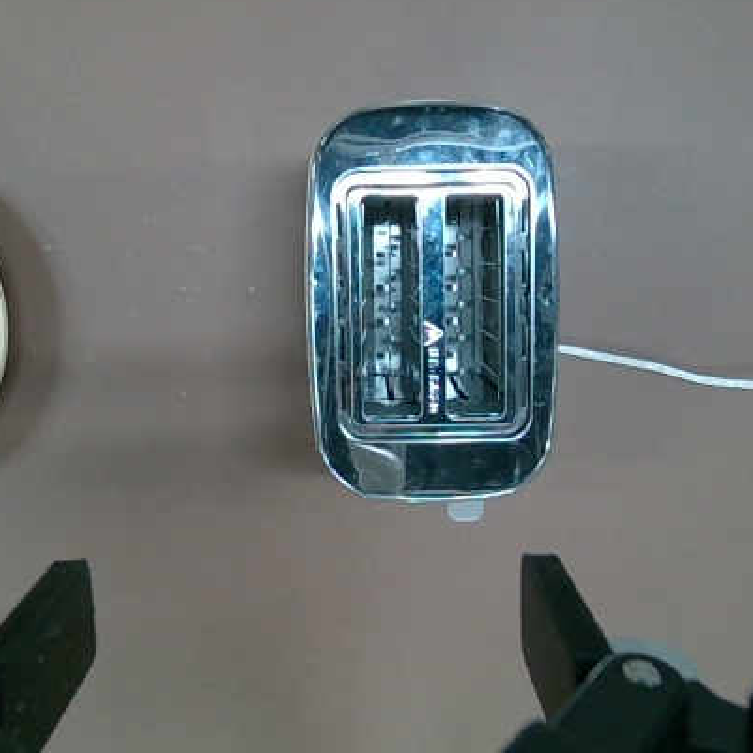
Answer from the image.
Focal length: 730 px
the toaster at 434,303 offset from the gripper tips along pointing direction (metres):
0.29
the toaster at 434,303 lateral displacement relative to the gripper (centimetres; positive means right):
+6
